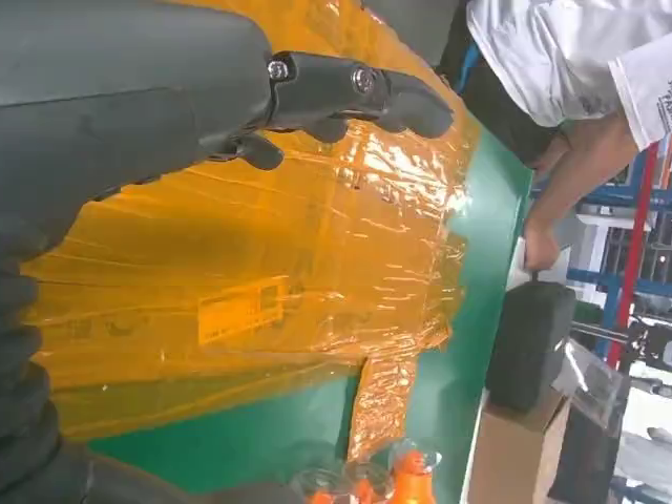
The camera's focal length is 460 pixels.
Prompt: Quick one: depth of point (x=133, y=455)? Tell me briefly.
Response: Estimated at 278 mm.

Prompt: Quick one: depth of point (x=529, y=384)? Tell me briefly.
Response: Estimated at 835 mm.

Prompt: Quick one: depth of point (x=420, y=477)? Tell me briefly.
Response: Estimated at 552 mm.

